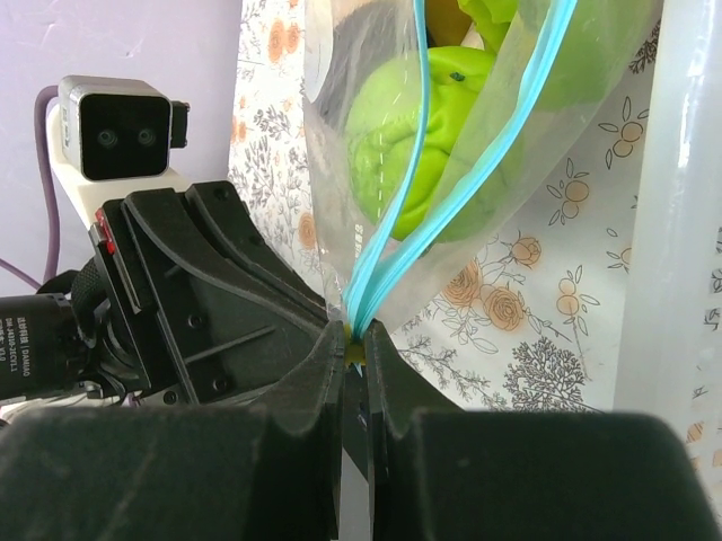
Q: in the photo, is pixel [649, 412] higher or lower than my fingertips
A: Lower
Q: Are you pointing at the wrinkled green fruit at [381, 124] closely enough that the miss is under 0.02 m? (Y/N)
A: N
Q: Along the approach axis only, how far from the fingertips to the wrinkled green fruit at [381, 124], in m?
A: Roughly 0.06 m
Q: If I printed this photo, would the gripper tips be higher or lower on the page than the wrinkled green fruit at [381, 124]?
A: Lower
